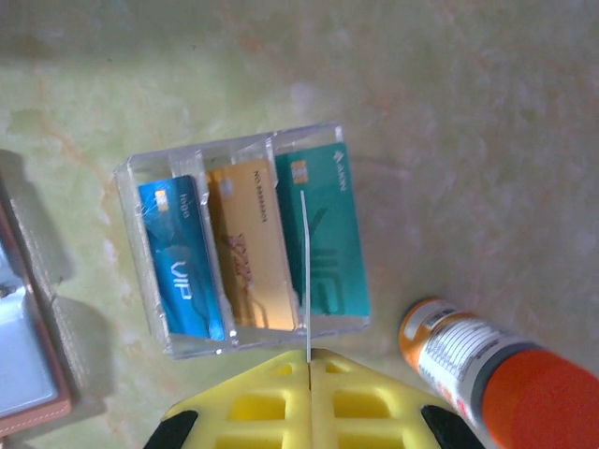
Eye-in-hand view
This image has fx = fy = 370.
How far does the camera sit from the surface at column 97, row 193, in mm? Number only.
210
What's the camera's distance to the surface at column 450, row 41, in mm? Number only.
247
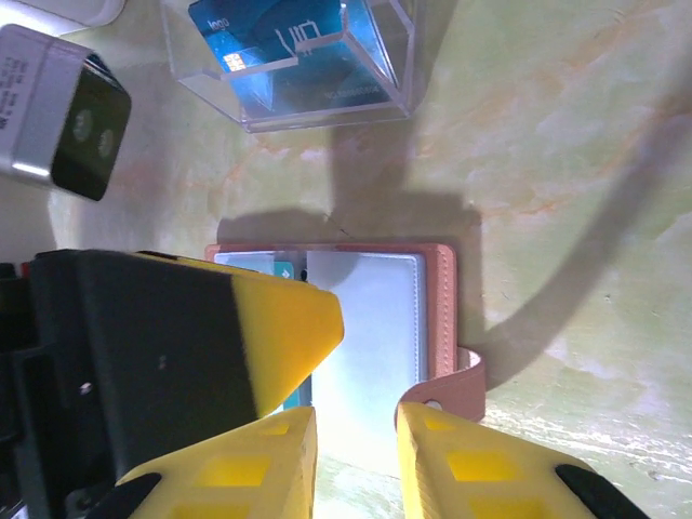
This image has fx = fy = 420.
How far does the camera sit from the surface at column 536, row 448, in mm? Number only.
69
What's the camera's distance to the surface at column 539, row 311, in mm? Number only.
149
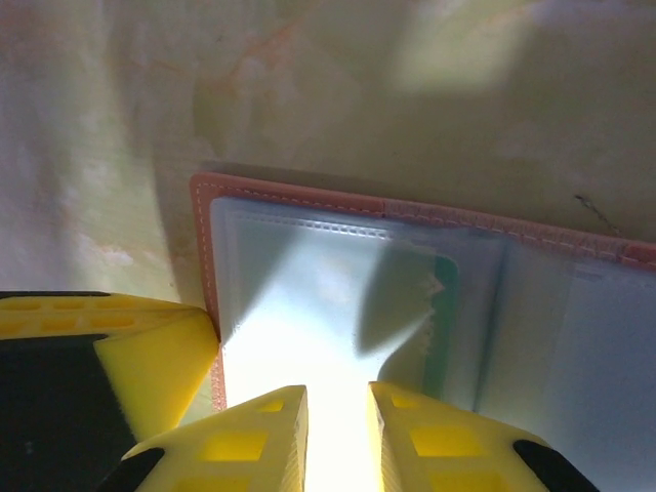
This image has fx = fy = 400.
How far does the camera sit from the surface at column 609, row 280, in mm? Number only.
69
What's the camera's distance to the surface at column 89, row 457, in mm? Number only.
92
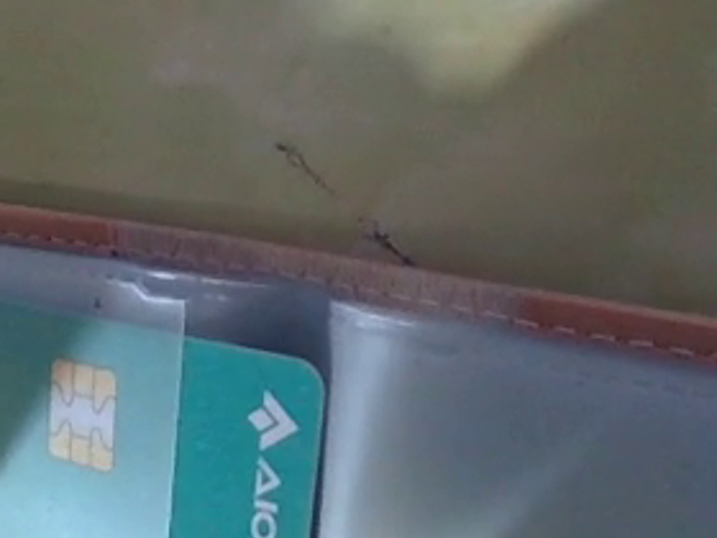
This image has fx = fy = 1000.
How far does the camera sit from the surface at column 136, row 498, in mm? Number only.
102
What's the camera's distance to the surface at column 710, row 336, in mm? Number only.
89
